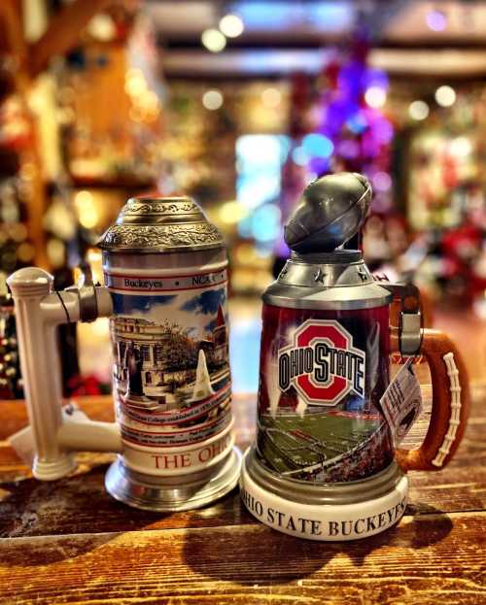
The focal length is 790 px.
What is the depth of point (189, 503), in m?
0.556
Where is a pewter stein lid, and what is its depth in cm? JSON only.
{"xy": [161, 227], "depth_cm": 53.4}
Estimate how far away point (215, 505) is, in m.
0.561
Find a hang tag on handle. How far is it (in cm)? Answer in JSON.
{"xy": [402, 402], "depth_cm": 53.7}
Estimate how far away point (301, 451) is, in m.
0.521
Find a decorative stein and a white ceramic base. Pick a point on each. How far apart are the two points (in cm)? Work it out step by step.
Decorative stein: at (339, 383), depth ≈ 50.8 cm
White ceramic base: at (324, 513), depth ≈ 51.2 cm
Offset across the image ≈ 8.5 cm
Depth offset = 51.2 - 50.8 = 0.4 cm
Distance = sqrt(offset across the image^2 + depth offset^2) = sqrt(8.5^2 + 0.4^2) = 8.5 cm
